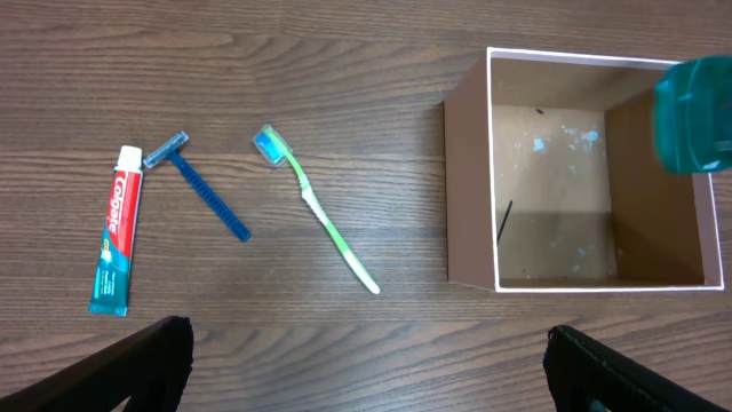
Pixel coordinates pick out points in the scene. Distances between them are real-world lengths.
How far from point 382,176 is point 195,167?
17.7 centimetres

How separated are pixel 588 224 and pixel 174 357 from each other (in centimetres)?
40.8

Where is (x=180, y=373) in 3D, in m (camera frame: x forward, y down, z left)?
(0.090, 0.041, 0.046)

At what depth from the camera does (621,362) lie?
7.1 centimetres

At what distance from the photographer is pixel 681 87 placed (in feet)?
0.90

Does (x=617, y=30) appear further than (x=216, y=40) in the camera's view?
Yes

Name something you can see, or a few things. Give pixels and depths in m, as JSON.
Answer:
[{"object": "container", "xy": [468, 184], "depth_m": 0.314}, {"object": "toothpaste tube", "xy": [118, 230], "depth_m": 0.313}, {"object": "green toothbrush", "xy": [315, 207], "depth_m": 0.346}, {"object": "bottle", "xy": [692, 116], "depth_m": 0.266}, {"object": "blue razor", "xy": [204, 195], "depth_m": 0.336}]

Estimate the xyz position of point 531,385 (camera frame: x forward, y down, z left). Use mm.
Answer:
(358, 173, -159)

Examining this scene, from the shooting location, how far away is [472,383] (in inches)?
13.83

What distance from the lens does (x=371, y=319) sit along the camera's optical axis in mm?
347

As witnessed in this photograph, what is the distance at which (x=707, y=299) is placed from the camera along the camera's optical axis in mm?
393

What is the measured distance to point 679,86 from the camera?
27.6 centimetres

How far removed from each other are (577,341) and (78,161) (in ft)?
1.32

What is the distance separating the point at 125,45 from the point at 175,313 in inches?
10.13

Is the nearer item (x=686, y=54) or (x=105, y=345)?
(x=105, y=345)

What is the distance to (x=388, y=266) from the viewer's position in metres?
0.36

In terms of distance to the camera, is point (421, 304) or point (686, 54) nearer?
point (421, 304)

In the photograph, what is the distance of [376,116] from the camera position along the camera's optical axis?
1.227 ft
